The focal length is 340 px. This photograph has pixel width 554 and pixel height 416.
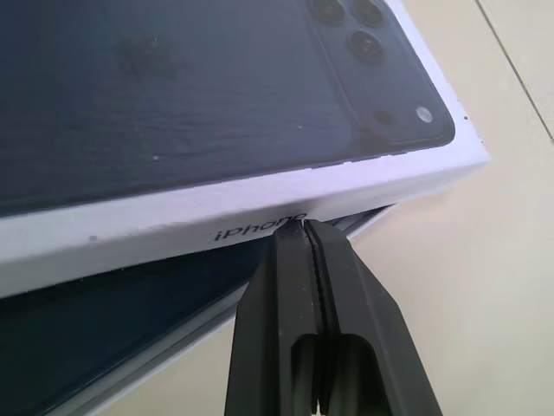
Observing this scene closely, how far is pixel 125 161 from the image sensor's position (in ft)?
0.244

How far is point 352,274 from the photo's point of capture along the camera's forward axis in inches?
2.73

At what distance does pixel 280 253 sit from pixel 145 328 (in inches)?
1.95

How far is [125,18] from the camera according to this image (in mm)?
88

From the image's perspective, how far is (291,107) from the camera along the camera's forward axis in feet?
0.320

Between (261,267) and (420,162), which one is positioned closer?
(261,267)

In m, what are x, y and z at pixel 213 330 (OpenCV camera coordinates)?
(-0.018, 0.037, 0.102)

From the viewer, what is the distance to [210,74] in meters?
0.091

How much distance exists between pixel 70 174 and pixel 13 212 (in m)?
0.012

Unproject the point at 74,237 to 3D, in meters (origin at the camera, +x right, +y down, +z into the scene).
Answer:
(-0.039, 0.006, 0.067)

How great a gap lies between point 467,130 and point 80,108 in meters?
0.130

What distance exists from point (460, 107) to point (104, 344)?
149 mm

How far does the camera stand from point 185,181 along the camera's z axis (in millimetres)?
78

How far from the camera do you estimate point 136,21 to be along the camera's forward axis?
0.292 ft

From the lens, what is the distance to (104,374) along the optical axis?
0.091 meters

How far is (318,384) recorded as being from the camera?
0.207 ft

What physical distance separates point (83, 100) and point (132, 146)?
0.050 ft

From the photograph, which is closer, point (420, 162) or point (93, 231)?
point (93, 231)

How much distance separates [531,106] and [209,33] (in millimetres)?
230

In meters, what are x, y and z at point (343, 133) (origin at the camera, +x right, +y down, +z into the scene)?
(0.021, -0.022, 0.102)

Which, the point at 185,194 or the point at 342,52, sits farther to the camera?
the point at 342,52
